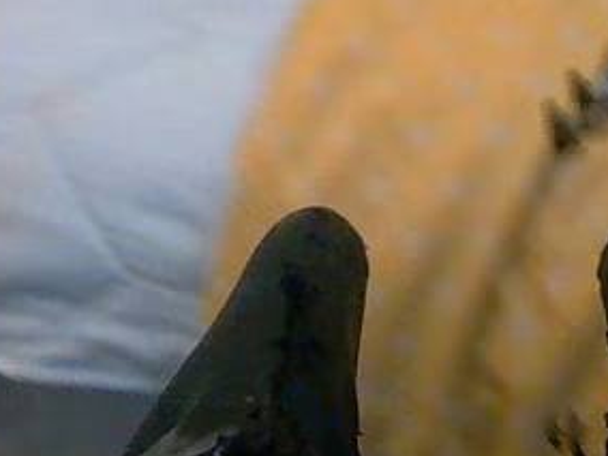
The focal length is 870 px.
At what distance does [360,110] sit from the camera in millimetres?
358

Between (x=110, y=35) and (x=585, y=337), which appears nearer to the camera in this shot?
(x=585, y=337)

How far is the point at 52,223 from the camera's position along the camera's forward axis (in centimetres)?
40.2

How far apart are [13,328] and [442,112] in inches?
8.72

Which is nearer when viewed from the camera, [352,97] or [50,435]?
[352,97]

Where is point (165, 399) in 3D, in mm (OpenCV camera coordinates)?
(-11, 13, 71)

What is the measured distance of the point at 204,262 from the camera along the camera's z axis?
0.386 m

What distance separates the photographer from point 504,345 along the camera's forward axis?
1.152 ft

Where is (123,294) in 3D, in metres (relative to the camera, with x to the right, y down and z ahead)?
(-0.079, 0.030, 0.401)

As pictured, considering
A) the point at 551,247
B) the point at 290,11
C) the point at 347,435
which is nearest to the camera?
the point at 347,435

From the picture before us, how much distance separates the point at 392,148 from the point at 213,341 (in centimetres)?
28.2

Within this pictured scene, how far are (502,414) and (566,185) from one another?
103 mm

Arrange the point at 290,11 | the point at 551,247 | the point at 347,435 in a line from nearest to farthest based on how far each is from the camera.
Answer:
the point at 347,435, the point at 551,247, the point at 290,11

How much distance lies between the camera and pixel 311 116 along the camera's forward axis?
364 millimetres

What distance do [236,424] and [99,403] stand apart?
1.297ft

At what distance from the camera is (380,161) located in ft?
1.154

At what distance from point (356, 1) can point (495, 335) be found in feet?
0.519

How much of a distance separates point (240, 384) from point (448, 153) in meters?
0.286

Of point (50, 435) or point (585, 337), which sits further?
point (50, 435)

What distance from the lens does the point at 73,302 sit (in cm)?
40.8

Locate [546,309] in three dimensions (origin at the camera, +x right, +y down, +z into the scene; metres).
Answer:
(0.098, 0.033, 0.341)

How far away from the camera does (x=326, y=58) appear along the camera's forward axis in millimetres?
371

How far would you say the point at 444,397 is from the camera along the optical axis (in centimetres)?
36.6
